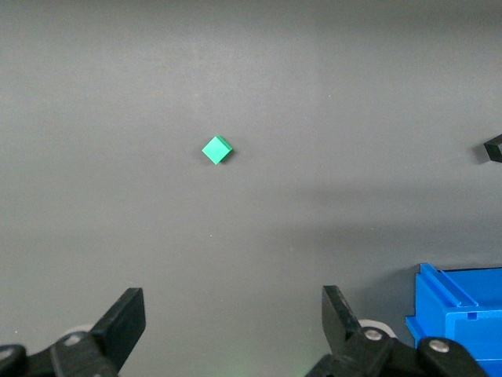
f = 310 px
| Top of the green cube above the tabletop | 3.3 centimetres. |
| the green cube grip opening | 4.1 centimetres. |
